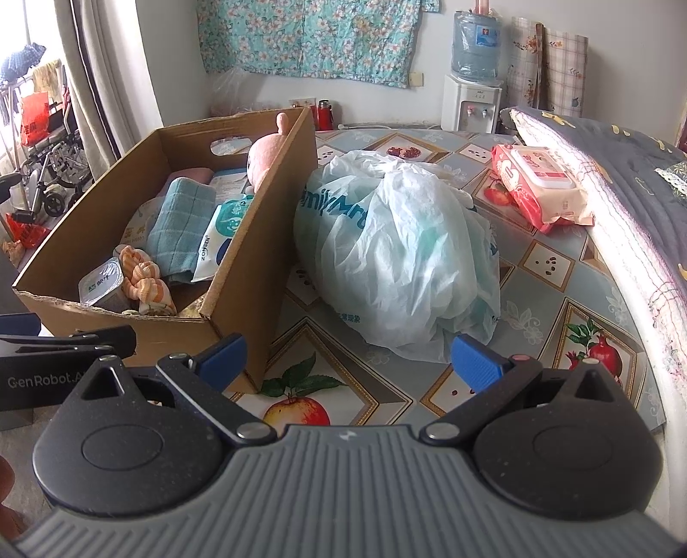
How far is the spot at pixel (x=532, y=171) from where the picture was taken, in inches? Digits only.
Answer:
16
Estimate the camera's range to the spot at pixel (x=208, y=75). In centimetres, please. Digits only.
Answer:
168
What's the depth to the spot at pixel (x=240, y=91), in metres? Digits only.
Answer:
1.77
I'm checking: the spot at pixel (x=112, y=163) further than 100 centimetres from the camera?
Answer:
Yes.
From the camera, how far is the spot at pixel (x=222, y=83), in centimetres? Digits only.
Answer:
170
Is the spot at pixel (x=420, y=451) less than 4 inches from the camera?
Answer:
Yes.
